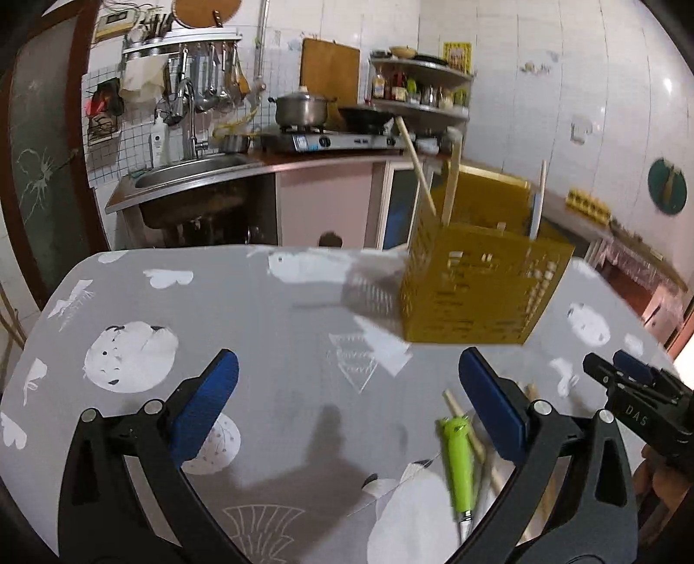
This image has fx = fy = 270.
Measured from the camera, pixel (350, 283) is 32.1 centimetres away.
Measured from the camera, pixel (148, 218) is 75.2 centimetres away.
Measured from the camera, pixel (297, 359) is 22.7 centimetres away.
Measured from the camera, pixel (437, 207) is 25.0 centimetres away.
